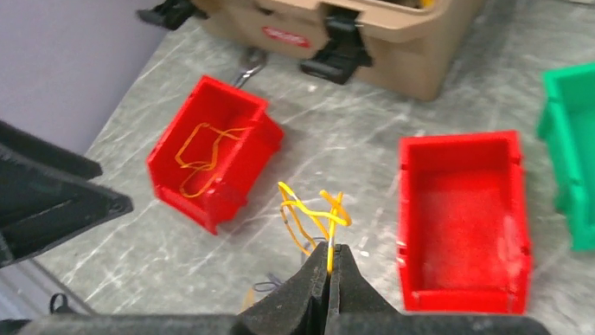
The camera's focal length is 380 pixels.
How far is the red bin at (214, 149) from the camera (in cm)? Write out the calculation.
True size ≈ 18.7 cm
Opposite edges: (177, 209), (252, 95)
Apparent size = √((252 - 177)² + (209 - 95)²) = 136 px
Depth = focal length · true size / apparent size = 380 · 18.7 / 136 = 52.2 cm
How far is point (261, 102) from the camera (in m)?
0.47
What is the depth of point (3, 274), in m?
0.59
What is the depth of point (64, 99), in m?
0.61
